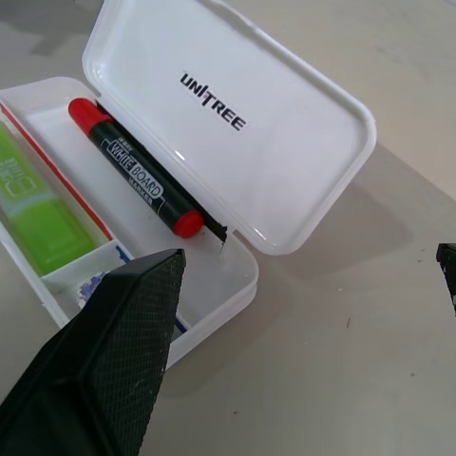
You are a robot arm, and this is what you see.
- If the green marker at (50, 237) is tapped gently on its left side as the camera sees it, so it shifts a bit, are the red marker at (177, 213) and the green marker at (50, 237) further apart or closer together afterwards?
- closer together
- If this image were mirrored top-to-bottom, would the green marker at (50, 237) then be to the left or right of the red marker at (177, 213)?
- left
